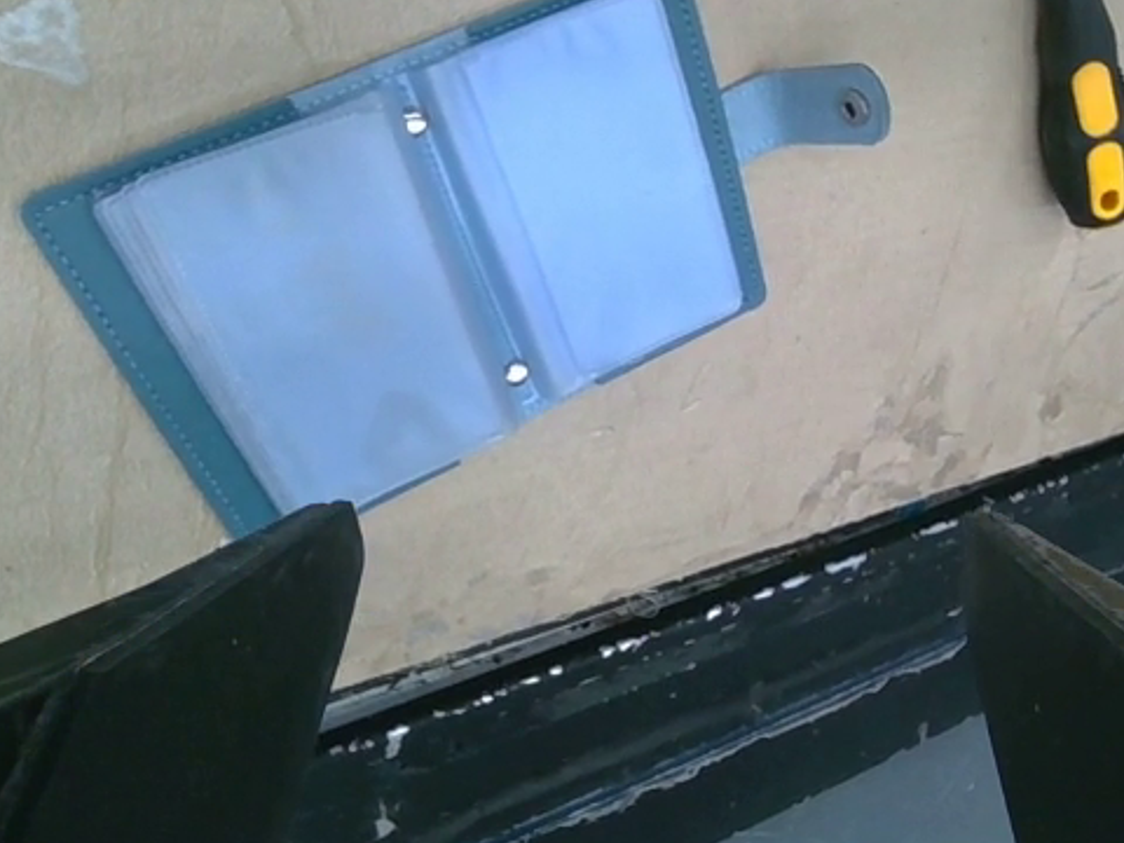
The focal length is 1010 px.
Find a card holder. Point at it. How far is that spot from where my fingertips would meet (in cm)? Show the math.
Where the fingertips would meet: at (654, 528), depth ≈ 14.8 cm
Card holder: at (427, 247), depth ≈ 24.0 cm
Forward = object depth − fingertip depth = 24.0 − 14.8 = 9.2 cm
Right of the fingertips ≈ -5.9 cm
Down from the fingertips ≈ -5.2 cm
Straight-line distance = √(forward² + right² + down²) = √(9.2² + (-5.9)² + (-5.2)²) = 12.1 cm
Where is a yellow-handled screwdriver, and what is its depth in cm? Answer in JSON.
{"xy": [1090, 129], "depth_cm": 32.3}
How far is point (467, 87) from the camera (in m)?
0.23
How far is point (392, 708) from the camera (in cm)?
29.8
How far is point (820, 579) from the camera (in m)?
0.37
